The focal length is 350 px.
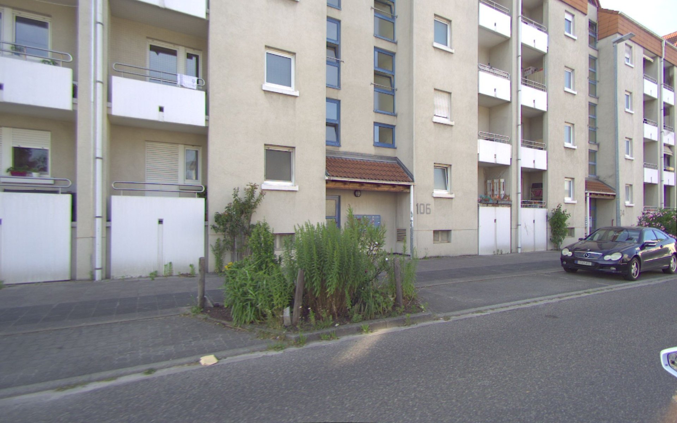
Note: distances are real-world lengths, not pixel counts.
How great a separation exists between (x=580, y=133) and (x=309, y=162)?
53.8ft

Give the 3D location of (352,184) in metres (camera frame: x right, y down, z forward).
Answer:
(0.40, -0.94, 11.64)

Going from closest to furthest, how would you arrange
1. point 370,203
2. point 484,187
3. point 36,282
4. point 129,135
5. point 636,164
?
point 36,282
point 129,135
point 370,203
point 484,187
point 636,164

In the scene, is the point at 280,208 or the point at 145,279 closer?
the point at 145,279

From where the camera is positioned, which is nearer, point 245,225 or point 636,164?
point 245,225

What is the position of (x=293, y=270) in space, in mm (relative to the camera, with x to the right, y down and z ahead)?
(-676, 780, 4971)

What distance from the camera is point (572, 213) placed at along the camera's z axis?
1839 cm

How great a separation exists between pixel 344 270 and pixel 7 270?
7358mm

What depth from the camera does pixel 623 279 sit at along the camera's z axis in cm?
896

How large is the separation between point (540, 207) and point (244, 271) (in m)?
16.2

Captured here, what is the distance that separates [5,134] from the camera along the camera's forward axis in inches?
324

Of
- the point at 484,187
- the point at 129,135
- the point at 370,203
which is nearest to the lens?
the point at 129,135

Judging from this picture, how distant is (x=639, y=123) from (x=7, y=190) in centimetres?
3125

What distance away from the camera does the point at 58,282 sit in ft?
25.2

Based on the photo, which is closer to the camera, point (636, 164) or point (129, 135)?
point (129, 135)

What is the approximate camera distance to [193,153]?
10.4 metres

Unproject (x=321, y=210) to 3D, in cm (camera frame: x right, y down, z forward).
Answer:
(-62, -11, 1091)

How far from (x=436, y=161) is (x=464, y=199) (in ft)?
6.59

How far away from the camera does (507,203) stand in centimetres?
1569

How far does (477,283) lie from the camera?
8.28 m

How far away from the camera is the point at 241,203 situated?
951cm

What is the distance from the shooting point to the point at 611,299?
673cm

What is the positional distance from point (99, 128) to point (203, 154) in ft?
9.07
